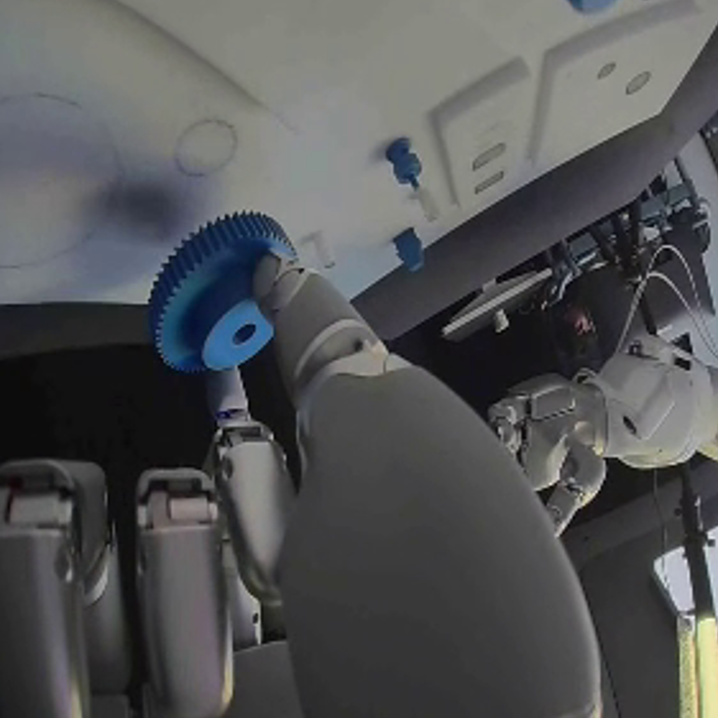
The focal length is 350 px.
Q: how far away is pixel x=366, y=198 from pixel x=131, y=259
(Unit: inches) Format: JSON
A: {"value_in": 5.3}
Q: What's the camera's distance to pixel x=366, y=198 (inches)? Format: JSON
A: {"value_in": 8.2}
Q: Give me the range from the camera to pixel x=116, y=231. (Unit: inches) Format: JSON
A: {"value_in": 4.7}
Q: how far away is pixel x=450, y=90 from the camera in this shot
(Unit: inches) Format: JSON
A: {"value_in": 5.9}
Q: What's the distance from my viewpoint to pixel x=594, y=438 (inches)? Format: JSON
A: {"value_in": 11.6}
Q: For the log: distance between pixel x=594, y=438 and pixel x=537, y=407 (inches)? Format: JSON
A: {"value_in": 2.5}
